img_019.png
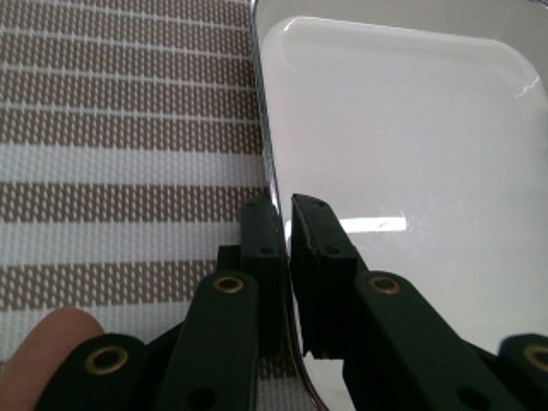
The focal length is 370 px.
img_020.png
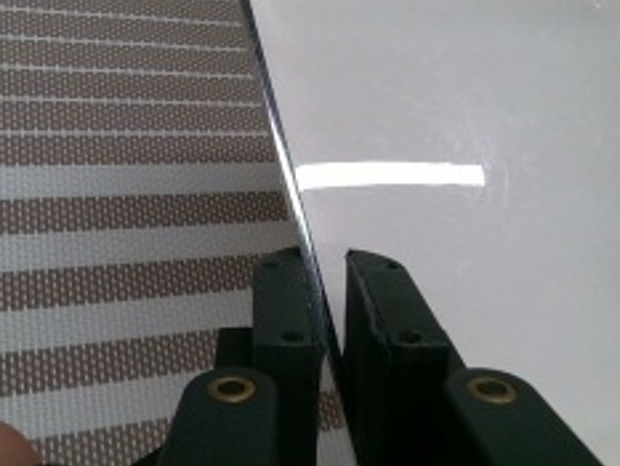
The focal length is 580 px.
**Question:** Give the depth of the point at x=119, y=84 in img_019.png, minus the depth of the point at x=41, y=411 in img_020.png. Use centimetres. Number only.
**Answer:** -2.5

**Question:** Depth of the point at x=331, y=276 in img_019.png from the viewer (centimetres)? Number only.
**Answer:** 7.5

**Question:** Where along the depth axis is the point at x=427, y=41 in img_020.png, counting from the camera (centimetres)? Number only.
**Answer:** 14.1

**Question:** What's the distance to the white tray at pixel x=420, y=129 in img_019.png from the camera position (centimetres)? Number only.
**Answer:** 14.0

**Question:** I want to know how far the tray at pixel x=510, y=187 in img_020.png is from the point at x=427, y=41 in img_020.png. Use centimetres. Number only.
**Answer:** 4.0

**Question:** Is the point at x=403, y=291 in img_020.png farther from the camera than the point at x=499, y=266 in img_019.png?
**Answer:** No

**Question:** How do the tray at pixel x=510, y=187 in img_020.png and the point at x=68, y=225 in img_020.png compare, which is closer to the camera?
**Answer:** tray at pixel x=510, y=187 in img_020.png

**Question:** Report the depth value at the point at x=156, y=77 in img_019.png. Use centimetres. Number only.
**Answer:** 11.9

